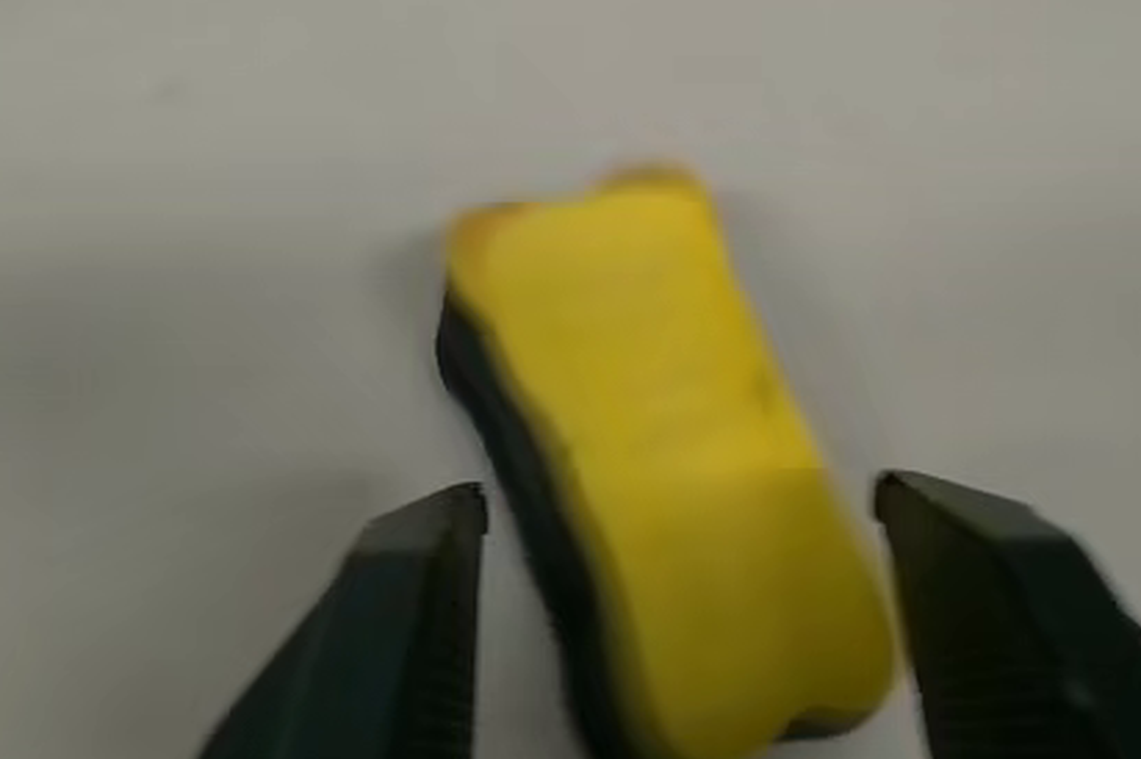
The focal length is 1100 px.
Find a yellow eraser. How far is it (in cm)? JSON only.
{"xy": [654, 497], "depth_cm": 11.3}
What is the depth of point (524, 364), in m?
0.116
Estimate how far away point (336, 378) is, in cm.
13.6
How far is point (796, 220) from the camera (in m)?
0.150
